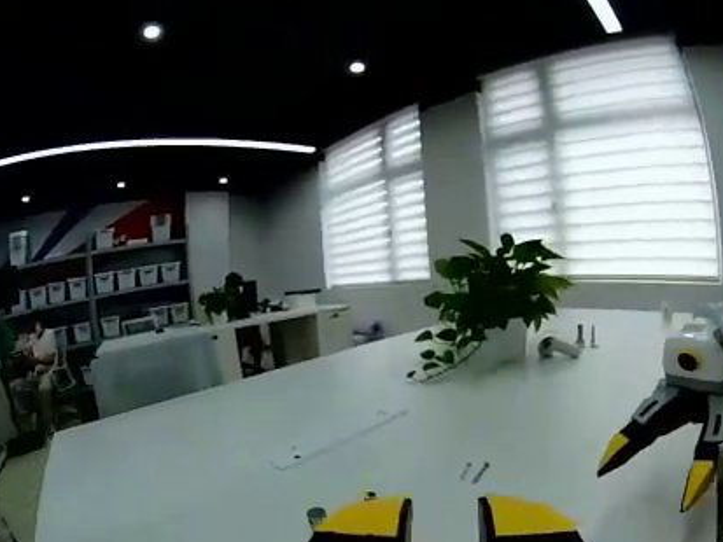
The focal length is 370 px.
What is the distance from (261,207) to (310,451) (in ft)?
18.992

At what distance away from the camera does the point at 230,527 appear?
0.354m

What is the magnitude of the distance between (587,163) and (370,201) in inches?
92.41

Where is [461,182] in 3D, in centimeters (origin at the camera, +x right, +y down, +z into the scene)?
(80.8, -76.3, 298.9)

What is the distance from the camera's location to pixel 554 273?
2.387m

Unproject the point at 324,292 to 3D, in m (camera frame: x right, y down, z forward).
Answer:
(-0.464, 0.266, 4.666)

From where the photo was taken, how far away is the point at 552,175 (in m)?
2.375

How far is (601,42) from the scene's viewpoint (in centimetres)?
189.6

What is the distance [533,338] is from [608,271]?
1321mm

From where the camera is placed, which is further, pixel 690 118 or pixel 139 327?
pixel 139 327

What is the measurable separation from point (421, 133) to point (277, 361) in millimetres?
2813

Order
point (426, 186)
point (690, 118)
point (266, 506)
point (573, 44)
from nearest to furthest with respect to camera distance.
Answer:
point (266, 506) → point (690, 118) → point (573, 44) → point (426, 186)

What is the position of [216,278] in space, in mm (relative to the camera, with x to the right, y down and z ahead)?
(-2196, 45, 5286)

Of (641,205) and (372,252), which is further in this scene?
(372,252)

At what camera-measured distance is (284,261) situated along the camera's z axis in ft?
17.884

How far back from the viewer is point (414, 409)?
699mm

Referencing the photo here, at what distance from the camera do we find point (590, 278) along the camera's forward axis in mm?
2167

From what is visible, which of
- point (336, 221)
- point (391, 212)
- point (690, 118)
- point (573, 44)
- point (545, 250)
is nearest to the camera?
point (545, 250)

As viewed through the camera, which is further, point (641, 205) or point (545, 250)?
point (641, 205)

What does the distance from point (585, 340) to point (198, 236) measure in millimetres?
5272

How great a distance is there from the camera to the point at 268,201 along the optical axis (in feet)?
19.157

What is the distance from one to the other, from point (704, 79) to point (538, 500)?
2741 millimetres

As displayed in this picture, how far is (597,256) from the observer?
6.990ft
